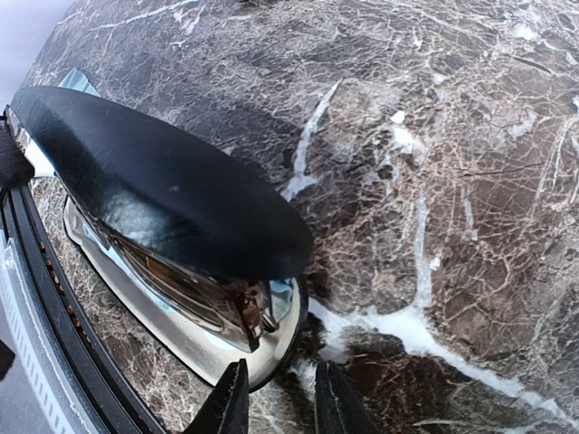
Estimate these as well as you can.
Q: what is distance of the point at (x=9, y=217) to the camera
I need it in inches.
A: Looks like 10.4 in.
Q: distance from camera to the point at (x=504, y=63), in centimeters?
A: Around 9.2 cm.
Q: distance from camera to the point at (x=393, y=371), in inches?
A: Around 3.6 in.
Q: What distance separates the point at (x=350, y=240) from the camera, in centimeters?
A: It's 10.7 cm away.
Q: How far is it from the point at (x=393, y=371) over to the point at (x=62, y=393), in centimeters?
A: My estimate is 21.9 cm.
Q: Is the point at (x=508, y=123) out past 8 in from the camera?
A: No
